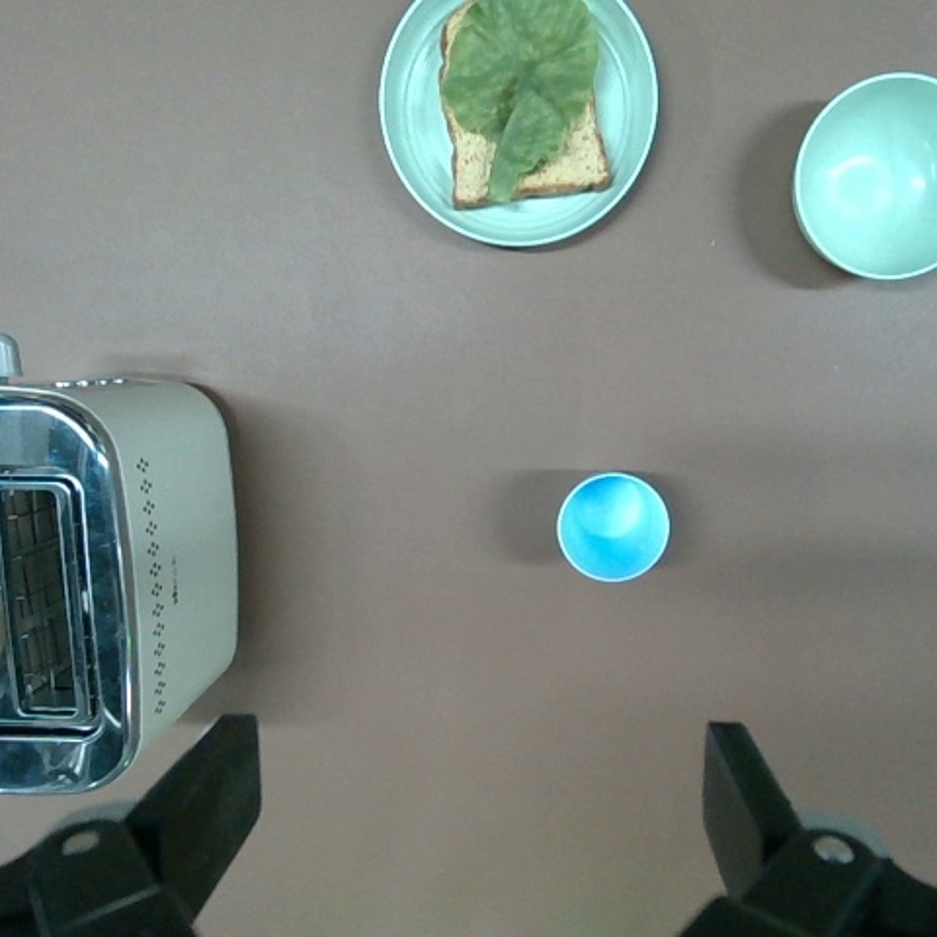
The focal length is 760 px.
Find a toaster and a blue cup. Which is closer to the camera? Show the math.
Toaster: at (92, 492), depth ≈ 43.2 cm
Blue cup: at (613, 518), depth ≈ 59.9 cm
Compare the depths: 43.2 < 59.9
Closer: toaster
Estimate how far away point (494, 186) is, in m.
0.542
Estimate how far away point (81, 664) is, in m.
0.455
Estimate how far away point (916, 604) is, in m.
0.616
